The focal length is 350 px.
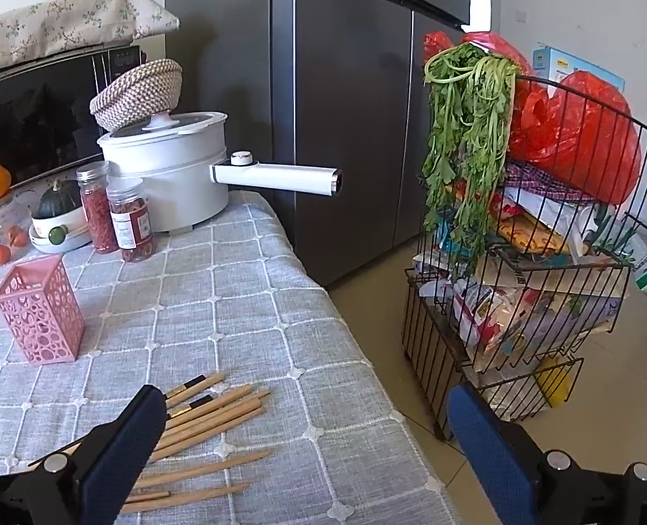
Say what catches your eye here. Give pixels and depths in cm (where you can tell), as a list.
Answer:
- wire rack (530,279)
- fridge (343,85): 68.5 cm

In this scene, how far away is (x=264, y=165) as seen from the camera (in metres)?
0.537

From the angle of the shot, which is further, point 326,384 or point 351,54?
point 351,54

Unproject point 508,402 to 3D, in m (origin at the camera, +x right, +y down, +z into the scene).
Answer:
(0.326, 0.237, 0.513)

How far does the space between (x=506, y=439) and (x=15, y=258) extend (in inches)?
30.42

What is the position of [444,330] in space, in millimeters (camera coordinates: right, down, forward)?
(191, 105, 520)

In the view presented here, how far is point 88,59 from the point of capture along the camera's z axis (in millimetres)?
529

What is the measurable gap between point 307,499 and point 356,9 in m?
0.833

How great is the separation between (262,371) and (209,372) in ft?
0.172

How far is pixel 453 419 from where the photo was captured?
0.332 feet

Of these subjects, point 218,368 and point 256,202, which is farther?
point 256,202

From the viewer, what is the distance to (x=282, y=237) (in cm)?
55.4

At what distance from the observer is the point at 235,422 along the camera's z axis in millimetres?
259

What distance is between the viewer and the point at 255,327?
371mm

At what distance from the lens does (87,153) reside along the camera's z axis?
62.7 cm

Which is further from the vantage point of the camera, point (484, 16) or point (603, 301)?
point (484, 16)

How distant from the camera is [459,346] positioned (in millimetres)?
480

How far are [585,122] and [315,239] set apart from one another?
633 mm
